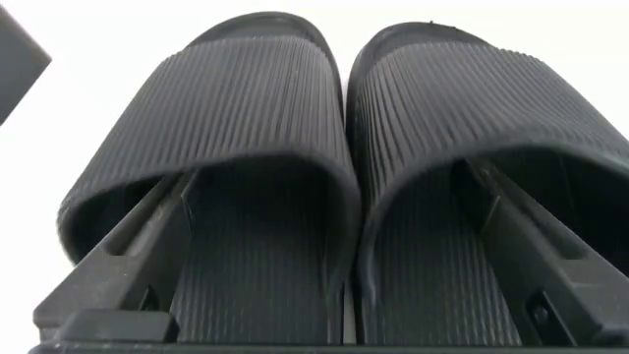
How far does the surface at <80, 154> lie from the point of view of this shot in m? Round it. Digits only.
0.21
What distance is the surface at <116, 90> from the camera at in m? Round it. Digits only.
0.23
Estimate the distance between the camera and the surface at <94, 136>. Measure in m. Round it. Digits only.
0.21
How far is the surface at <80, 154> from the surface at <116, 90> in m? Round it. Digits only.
0.05
